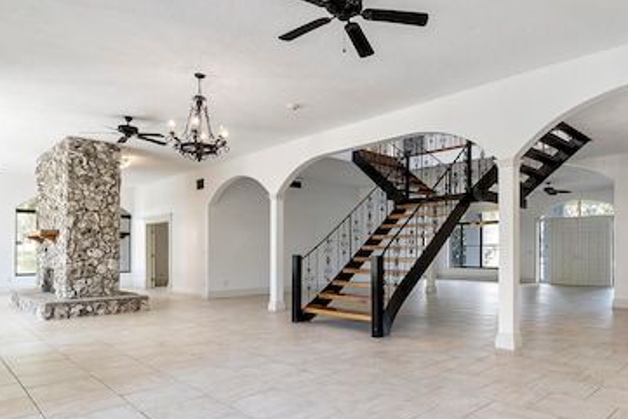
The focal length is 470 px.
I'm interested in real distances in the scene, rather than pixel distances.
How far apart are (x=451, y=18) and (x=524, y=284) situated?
11563mm

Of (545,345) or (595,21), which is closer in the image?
(595,21)

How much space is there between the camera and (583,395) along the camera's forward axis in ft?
10.9

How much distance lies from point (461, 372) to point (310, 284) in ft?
28.4

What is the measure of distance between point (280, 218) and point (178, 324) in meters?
2.62

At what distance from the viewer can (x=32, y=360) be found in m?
5.21

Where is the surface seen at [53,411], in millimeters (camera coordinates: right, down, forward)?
(-1813, 1451, 3570)

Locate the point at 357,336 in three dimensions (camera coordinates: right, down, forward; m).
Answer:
(0.60, 1.66, 5.99)

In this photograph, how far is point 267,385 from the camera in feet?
13.1

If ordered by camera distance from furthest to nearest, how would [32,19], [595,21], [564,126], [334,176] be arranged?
[334,176], [564,126], [32,19], [595,21]

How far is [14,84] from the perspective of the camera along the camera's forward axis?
6159mm

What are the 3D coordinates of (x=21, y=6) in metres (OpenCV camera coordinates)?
(-2.20, -1.55, 4.14)

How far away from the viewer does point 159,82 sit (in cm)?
577

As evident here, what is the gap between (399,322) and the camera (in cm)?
704

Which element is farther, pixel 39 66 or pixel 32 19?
pixel 39 66

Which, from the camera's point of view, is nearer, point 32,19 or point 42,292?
point 32,19

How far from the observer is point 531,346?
16.6 feet

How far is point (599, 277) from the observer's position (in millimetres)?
12470

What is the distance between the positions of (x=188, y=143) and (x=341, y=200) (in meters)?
7.94

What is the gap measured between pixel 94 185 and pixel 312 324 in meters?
4.70

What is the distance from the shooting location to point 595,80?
4.26 metres

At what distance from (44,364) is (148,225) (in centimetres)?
921

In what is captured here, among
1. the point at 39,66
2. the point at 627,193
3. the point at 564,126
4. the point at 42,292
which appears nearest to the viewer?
the point at 39,66
